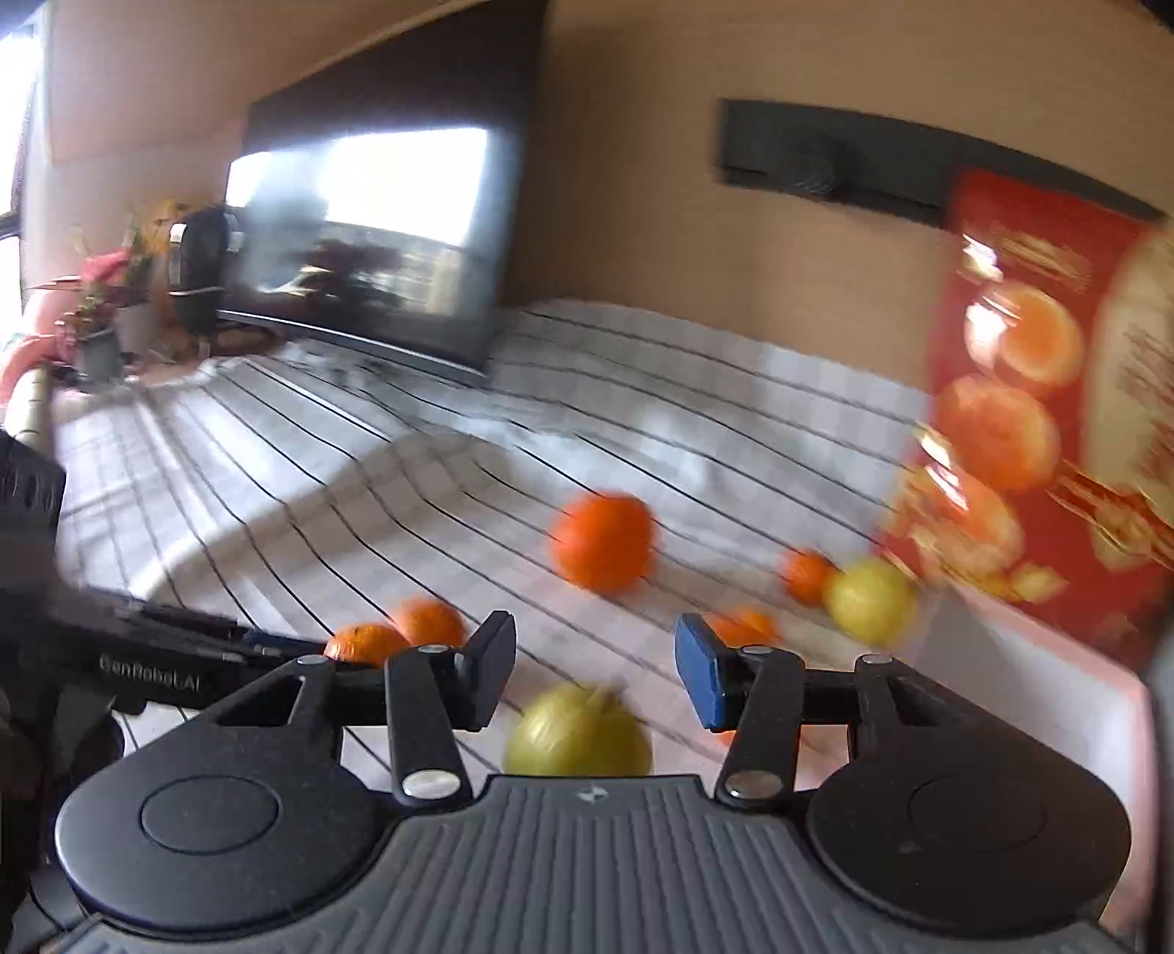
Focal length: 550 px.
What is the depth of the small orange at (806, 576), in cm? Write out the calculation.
Physical size: about 4.1 cm
Endpoints: (796, 600), (817, 551)
Size in the image = sqrt((817 - 796)^2 + (600 - 551)^2) = 53 px
Depth = focal length * physical size / size in the image = 550 * 4.1 / 53 = 42.5 cm
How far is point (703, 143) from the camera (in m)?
0.433
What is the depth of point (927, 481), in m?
0.361
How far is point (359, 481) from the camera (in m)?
0.449
